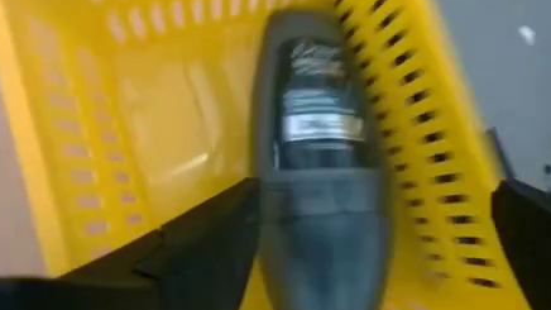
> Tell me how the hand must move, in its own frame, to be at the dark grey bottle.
The move is 1.7 cm left, 0.8 cm up and 1.4 cm forward.
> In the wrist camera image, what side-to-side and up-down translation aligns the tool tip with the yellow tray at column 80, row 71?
Move the gripper 8.5 cm left and 2.8 cm up.
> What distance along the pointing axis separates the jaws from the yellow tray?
2.1 cm forward.
